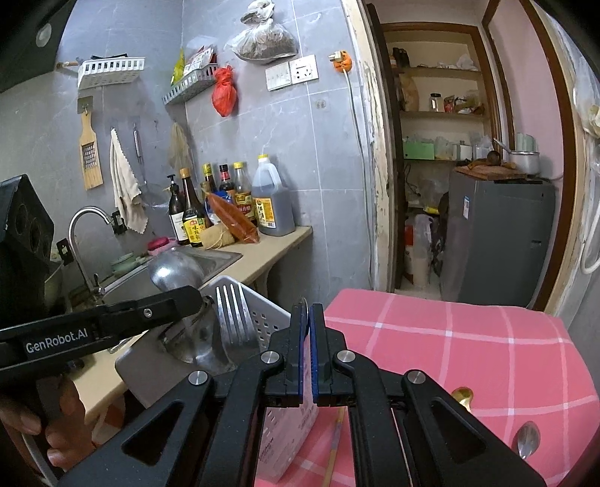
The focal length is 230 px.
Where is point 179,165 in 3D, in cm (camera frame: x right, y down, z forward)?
(-49.8, -35.6, 80.5)

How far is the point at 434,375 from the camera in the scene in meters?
0.214

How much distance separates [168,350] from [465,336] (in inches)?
13.06

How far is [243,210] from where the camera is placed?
78.1 centimetres

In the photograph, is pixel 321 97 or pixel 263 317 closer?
pixel 263 317

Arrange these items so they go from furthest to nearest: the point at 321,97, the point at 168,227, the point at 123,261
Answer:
1. the point at 168,227
2. the point at 123,261
3. the point at 321,97

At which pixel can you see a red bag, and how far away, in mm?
(224, 92), 589 mm

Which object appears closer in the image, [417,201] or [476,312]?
[476,312]

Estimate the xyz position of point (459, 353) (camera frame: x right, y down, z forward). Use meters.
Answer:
(0.200, 0.128, 0.221)

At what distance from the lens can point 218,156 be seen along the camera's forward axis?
0.803 meters

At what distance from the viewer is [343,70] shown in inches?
18.59

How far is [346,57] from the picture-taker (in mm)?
450

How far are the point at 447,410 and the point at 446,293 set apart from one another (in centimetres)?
143.9

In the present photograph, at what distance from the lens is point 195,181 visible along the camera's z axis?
0.871 meters

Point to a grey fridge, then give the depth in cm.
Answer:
(499, 240), 73.2 cm

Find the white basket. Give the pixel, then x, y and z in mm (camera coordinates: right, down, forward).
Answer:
(259, 318), at (-32, 51, 171)

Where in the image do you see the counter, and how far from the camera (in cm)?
(263, 259), 57.8 cm

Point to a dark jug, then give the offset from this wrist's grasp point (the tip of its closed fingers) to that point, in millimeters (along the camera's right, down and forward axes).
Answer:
(272, 199), offset (-85, -191, 523)

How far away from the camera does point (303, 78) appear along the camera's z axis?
53.0 cm

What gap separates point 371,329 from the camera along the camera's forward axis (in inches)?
12.02

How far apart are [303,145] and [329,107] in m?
0.143

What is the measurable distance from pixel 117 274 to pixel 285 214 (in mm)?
604
